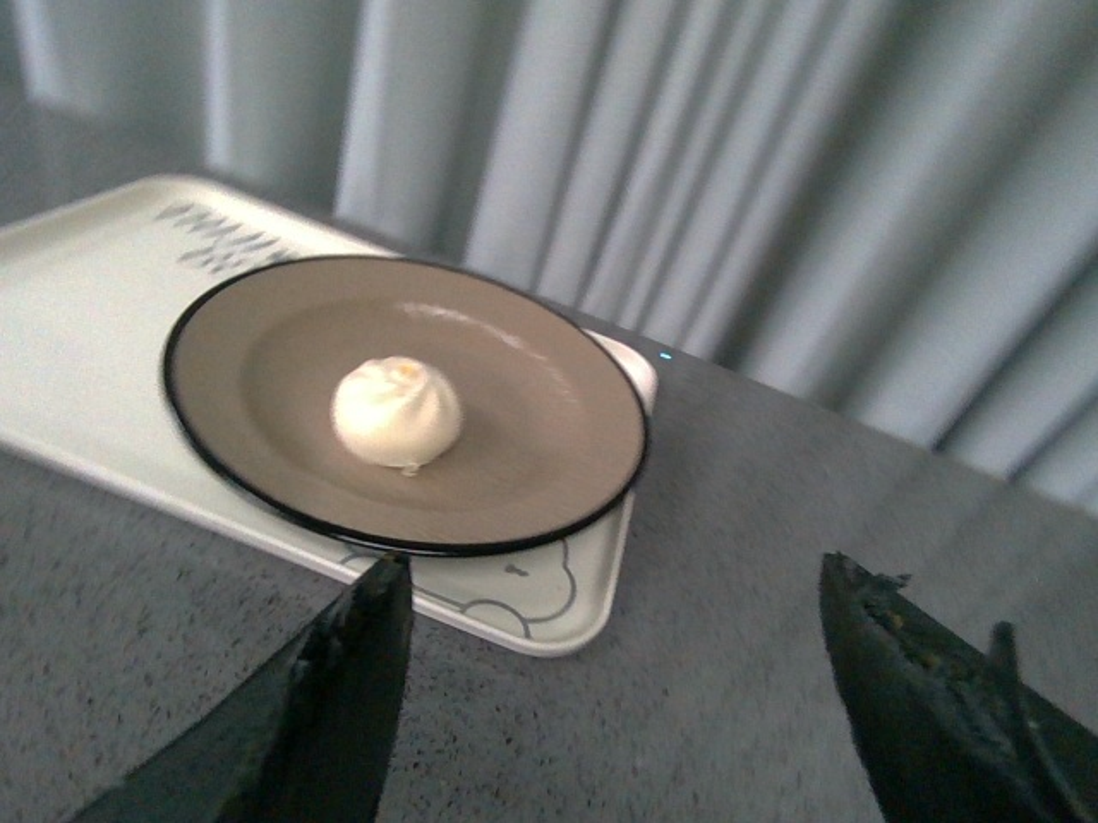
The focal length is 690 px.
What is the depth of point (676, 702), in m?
0.296
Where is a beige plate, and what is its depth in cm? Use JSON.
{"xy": [546, 455], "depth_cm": 35.4}
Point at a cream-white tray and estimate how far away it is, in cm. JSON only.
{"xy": [100, 273], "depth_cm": 40.2}
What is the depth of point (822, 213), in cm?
47.1
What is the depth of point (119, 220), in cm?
45.3
